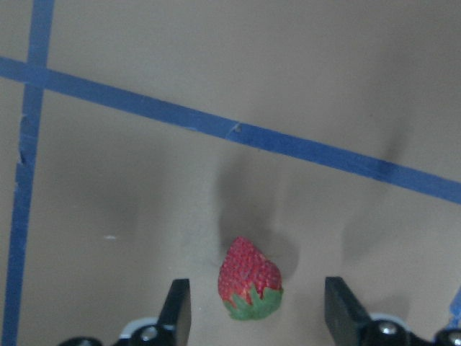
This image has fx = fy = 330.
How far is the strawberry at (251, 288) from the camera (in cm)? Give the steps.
Physical size: about 3.2 cm
Endpoints: (223, 262), (274, 310)
Size in the image = sqrt((274 - 223)^2 + (310 - 262)^2) = 70 px
Distance = focal length * physical size / size in the image = 330 * 3.2 / 70 = 15.1 cm
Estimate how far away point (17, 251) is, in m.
0.186
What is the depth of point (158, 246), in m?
0.179
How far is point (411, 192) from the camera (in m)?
0.161
